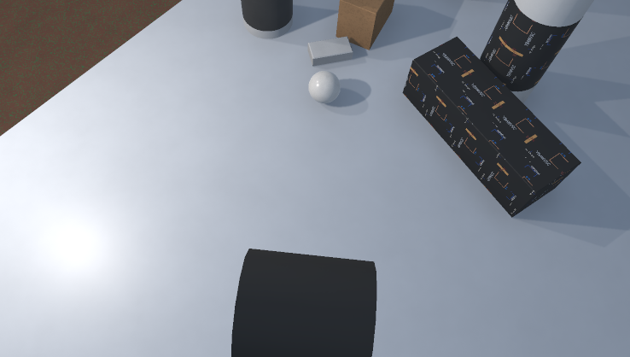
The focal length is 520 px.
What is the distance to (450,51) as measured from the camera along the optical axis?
2.027 feet

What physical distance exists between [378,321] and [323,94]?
10.67 inches

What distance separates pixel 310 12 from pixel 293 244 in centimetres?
34.2

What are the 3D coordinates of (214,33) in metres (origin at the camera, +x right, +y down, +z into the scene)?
(-0.136, -0.196, 0.704)

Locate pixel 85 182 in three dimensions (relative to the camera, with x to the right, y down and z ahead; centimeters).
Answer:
(-26.4, 0.4, 59.8)

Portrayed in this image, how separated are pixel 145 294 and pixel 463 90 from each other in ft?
1.355

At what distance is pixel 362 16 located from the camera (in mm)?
654

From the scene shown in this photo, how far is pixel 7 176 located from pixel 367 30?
46.7 cm

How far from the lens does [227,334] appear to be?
528 mm

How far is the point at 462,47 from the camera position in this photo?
0.622m

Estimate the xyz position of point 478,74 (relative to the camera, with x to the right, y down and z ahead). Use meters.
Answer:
(0.189, -0.120, 0.604)

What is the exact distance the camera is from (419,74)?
61.5 centimetres

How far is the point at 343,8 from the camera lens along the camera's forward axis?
0.657m

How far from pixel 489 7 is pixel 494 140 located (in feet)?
0.904

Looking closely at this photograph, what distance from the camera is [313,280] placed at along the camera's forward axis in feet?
0.776

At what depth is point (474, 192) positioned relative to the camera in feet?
2.002

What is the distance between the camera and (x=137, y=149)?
0.620 meters
